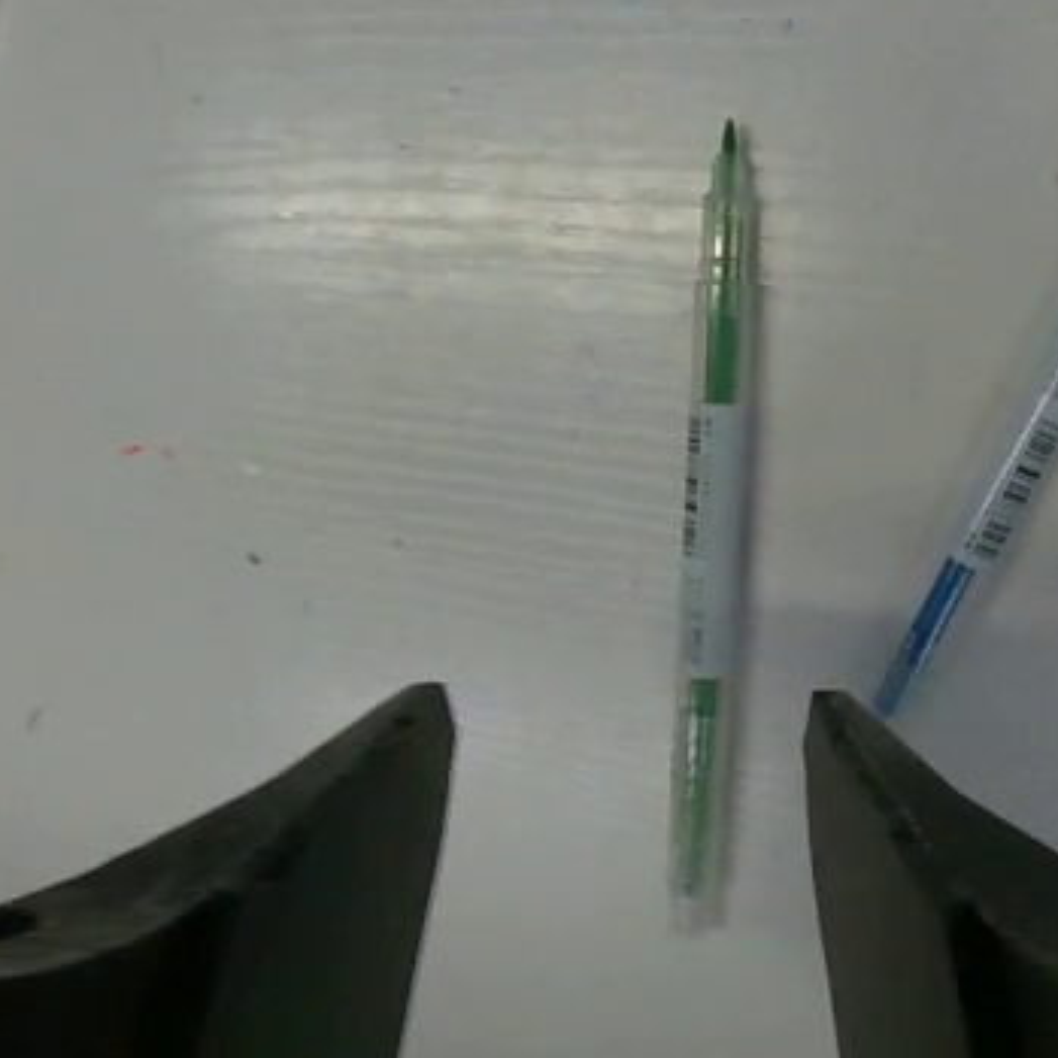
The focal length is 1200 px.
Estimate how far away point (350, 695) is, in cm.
23.7
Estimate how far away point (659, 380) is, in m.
0.209
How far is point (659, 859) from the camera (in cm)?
22.9
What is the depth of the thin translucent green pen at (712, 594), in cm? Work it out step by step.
True size ≈ 14.5 cm
Edge pixels: (695, 923), (737, 127)
Size in the image = √((737 − 695)² + (923 − 127)²) = 797 px
Distance = focal length × true size / size in the image = 1200 × 14.5 / 797 = 21.8 cm
